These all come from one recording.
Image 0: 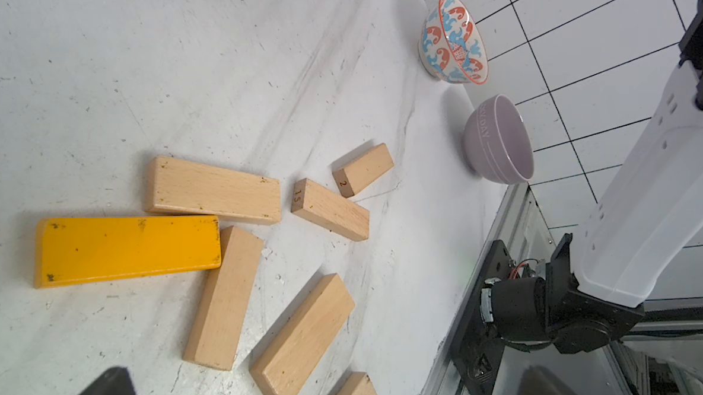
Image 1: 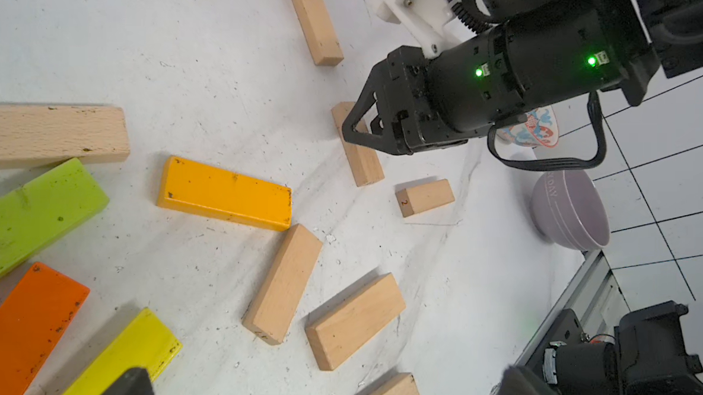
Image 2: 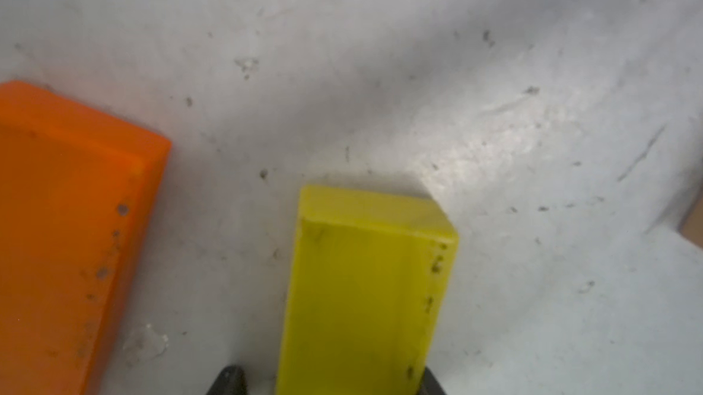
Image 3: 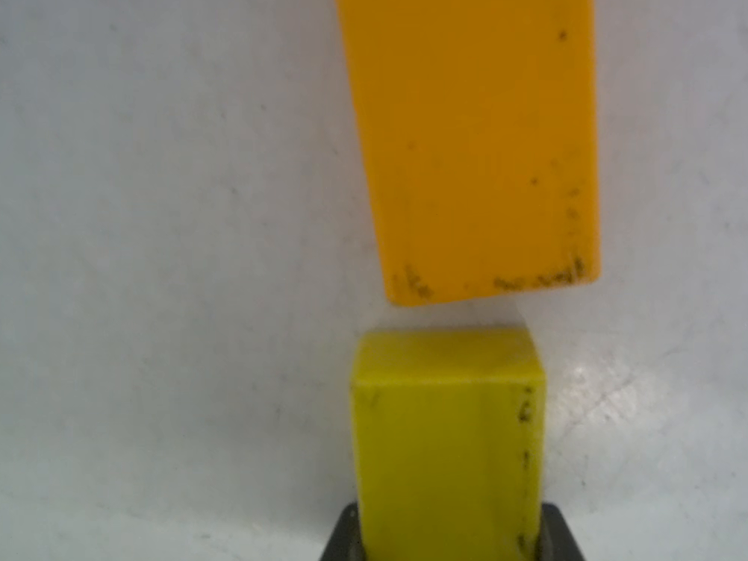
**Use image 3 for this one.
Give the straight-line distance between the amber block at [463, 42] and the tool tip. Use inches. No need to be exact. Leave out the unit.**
3

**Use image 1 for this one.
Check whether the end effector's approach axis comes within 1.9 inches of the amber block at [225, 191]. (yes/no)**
No

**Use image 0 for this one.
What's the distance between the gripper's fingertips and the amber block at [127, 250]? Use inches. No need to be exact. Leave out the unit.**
6

